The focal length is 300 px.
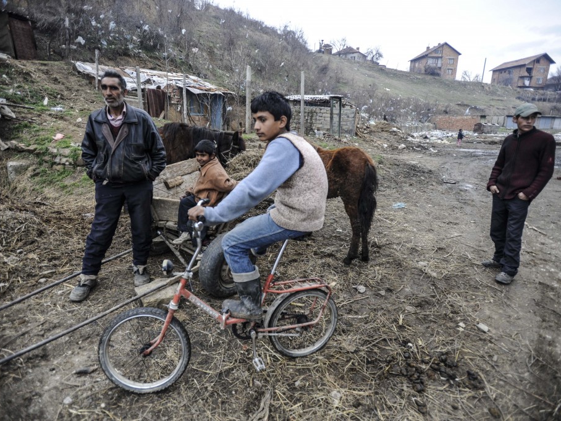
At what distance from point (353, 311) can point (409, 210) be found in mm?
4093

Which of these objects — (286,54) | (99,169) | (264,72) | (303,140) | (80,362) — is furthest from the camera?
(286,54)

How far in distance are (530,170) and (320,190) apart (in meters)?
3.14

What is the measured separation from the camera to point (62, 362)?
259cm

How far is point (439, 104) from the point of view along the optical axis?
129 ft

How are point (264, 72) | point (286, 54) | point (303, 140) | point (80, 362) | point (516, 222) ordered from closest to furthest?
point (303, 140) < point (80, 362) < point (516, 222) < point (264, 72) < point (286, 54)

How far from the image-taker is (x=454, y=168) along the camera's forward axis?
12.2 m

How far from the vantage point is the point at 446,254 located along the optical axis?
468cm

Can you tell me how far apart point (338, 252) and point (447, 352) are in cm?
207

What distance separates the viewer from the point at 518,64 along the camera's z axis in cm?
6375

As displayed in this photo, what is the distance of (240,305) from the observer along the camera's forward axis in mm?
2382

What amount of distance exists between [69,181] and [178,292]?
19.6 ft

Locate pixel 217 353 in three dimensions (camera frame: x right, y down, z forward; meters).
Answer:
(-0.57, 1.30, 2.73)

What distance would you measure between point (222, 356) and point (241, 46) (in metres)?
30.3

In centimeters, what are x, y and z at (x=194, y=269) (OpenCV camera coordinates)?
(-87, 60, 305)

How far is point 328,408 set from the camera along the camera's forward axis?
2.29 meters

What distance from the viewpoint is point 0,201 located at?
5.00 metres

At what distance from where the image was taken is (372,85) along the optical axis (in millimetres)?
38597

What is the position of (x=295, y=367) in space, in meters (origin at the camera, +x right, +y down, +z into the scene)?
(0.13, 1.37, 2.65)

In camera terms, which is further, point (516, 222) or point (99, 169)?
point (516, 222)

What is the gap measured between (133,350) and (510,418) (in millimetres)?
3057

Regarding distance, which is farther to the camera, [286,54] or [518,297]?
[286,54]

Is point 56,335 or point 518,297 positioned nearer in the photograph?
point 56,335
